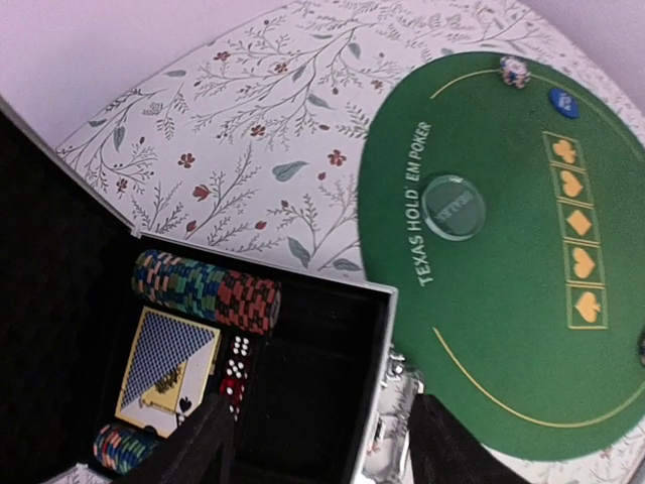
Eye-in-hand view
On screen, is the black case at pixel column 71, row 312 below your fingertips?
no
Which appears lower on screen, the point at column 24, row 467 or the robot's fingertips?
the point at column 24, row 467
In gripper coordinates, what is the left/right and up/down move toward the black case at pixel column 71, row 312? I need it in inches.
6.6 inches left, then 1.5 inches down
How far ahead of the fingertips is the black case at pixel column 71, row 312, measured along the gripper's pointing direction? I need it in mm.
84 millimeters
